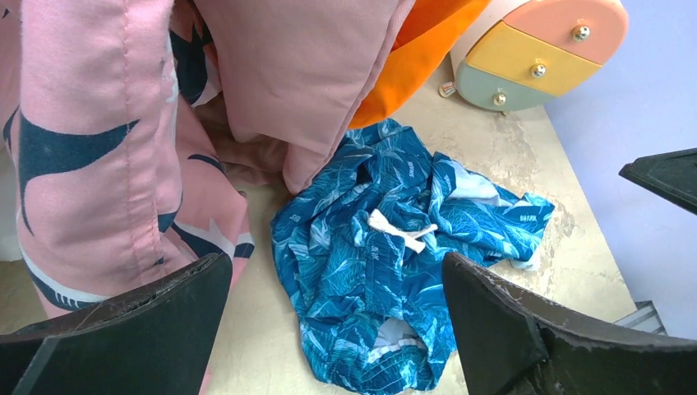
If I'm looking through this camera, how far away is the pink shark-print shorts located at [107, 156], in mm? 89
Is the blue leaf-print shorts located at [385, 281] nearer than 160 millimeters to the camera or not? Return a boolean. False
how far away is the blue leaf-print shorts located at [385, 281] from the pink shark-print shorts located at [107, 156]
Measure in mm. 325
How far is point [201, 373] from me, looking through this camera, in mm? 122
what depth is point [328, 222] at
Measure in mm. 421
